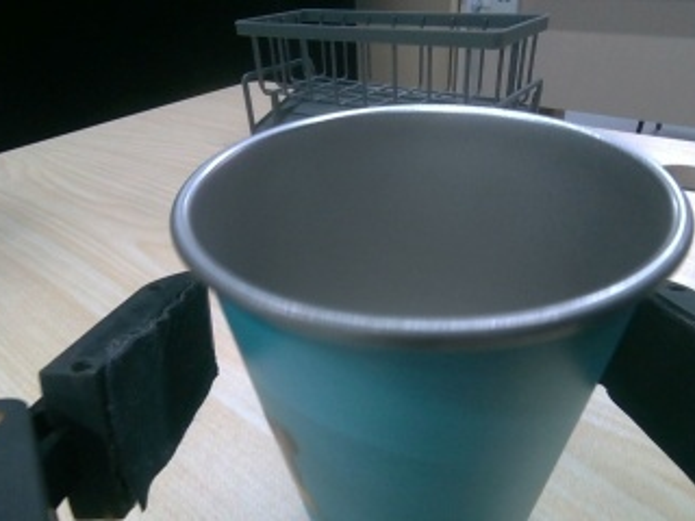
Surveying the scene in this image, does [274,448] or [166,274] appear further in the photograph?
[166,274]

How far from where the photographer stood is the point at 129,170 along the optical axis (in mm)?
412

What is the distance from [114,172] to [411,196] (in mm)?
366

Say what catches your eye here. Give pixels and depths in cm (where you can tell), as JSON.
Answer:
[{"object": "rack", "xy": [392, 55]}, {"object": "cup", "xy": [424, 433], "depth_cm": 5.6}]

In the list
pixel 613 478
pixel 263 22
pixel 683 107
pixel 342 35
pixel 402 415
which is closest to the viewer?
pixel 402 415

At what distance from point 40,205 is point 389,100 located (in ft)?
0.97

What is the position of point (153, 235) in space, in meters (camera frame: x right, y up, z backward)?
(-0.127, 0.016, -0.311)

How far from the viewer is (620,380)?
8.6cm

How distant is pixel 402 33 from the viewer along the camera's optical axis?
30.5cm

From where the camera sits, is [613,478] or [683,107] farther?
[683,107]

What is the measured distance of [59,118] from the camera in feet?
2.81

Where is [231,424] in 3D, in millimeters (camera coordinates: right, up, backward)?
(-45, -63, -183)

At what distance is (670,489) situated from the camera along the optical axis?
5.85 inches

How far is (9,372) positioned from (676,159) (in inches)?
17.86

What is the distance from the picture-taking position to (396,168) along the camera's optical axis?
0.391 ft

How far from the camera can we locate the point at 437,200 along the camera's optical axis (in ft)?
0.40

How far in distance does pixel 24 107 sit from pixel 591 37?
57.69 inches

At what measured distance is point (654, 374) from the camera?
0.08 metres
